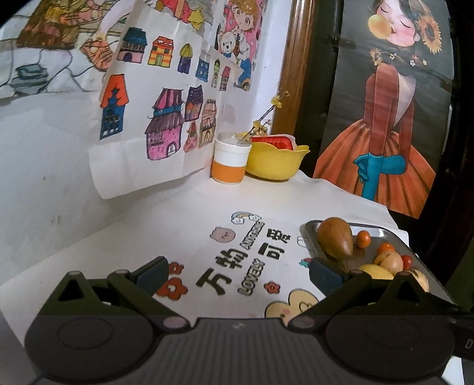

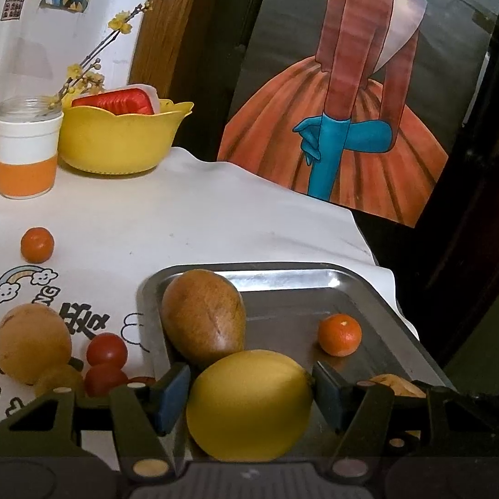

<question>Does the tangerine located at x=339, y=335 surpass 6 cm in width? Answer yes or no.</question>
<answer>no</answer>
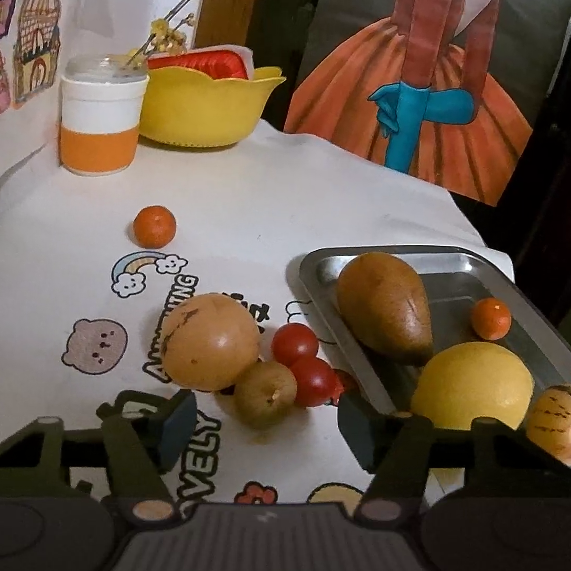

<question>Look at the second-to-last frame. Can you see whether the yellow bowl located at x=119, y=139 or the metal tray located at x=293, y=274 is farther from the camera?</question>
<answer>the yellow bowl</answer>
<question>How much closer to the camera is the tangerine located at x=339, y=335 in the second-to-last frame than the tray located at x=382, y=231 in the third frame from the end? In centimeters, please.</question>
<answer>13.5 cm</answer>
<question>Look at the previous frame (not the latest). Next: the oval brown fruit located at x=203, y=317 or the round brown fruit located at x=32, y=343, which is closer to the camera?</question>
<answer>the round brown fruit</answer>
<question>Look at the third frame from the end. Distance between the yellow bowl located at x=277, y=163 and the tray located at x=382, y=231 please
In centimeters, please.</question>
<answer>29.5 cm</answer>
